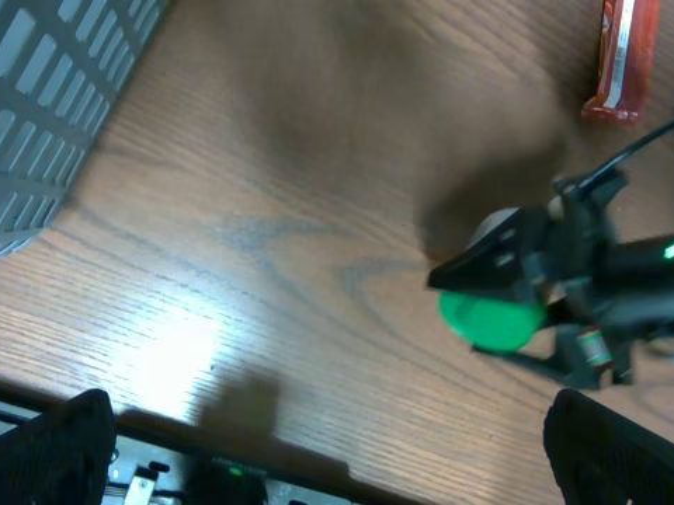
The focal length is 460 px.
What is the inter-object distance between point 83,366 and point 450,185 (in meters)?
0.336

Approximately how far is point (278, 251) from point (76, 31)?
210 millimetres

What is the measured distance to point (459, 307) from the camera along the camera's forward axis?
1.006 feet

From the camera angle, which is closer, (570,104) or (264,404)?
(264,404)

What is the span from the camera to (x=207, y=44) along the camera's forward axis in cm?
35.9

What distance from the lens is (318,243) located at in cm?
38.1

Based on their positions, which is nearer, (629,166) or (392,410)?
(392,410)

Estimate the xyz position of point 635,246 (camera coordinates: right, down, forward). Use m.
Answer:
(0.161, -0.003, 0.248)

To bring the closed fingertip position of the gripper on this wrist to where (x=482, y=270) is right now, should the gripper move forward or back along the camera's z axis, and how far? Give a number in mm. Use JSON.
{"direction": "forward", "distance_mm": 189}

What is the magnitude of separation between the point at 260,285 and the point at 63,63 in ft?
0.691

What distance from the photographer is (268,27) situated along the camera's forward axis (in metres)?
0.367

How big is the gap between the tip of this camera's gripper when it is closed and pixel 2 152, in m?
0.195

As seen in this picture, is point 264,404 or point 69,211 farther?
point 264,404

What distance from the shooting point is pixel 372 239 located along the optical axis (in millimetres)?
390

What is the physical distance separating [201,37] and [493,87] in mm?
252

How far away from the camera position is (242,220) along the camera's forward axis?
0.369 m

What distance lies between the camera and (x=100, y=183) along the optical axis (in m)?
0.347

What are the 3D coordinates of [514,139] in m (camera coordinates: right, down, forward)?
(0.159, -0.101, 0.411)

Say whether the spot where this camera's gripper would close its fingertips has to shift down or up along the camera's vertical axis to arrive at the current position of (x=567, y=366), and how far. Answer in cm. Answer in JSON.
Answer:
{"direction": "down", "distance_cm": 3.8}

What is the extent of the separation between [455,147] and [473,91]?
2.07 inches

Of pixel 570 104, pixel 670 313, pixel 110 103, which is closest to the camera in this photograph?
pixel 670 313

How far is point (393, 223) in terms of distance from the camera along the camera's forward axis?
39.3 cm

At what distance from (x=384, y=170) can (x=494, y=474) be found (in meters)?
0.294

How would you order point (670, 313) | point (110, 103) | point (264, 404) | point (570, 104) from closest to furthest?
point (670, 313) < point (110, 103) < point (264, 404) < point (570, 104)

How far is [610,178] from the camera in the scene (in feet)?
0.974

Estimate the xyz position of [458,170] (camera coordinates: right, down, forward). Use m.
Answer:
(0.106, -0.072, 0.402)

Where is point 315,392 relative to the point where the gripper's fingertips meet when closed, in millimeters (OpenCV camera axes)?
(-15, 84, 290)
